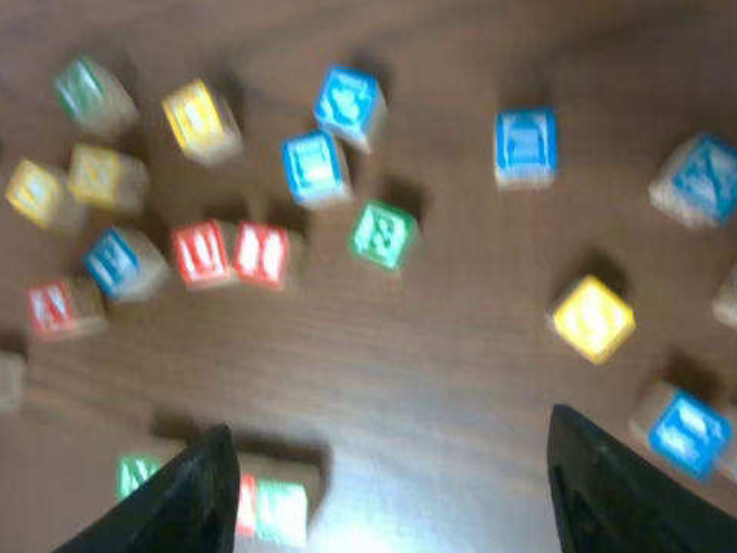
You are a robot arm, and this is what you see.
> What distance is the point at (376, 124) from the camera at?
29.9 centimetres
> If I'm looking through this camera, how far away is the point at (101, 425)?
34.5 centimetres
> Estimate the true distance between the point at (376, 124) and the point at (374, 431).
18.6 centimetres
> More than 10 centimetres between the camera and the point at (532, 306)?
yes
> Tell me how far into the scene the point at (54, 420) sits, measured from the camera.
35.2 centimetres
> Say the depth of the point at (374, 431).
30.7 centimetres
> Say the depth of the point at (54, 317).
31.8 centimetres
